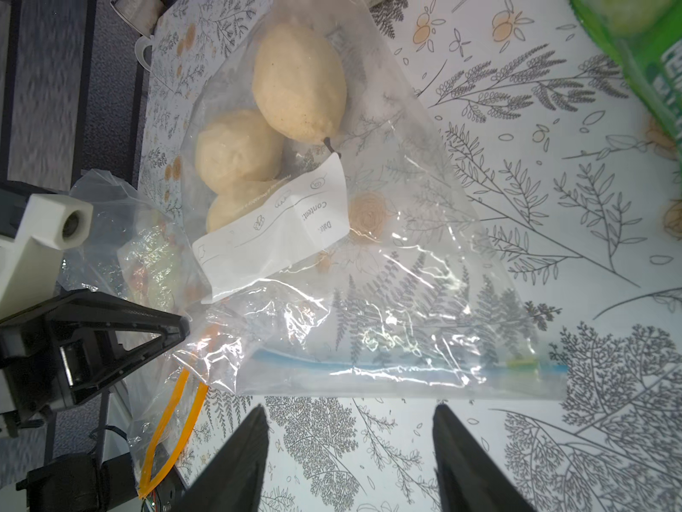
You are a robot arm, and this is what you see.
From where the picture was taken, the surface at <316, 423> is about 254 mm away.
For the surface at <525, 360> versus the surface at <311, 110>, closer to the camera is the surface at <525, 360>.
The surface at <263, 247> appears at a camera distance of 225 mm.
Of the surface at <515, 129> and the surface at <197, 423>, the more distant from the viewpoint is the surface at <197, 423>.
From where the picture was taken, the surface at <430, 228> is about 197 mm away.
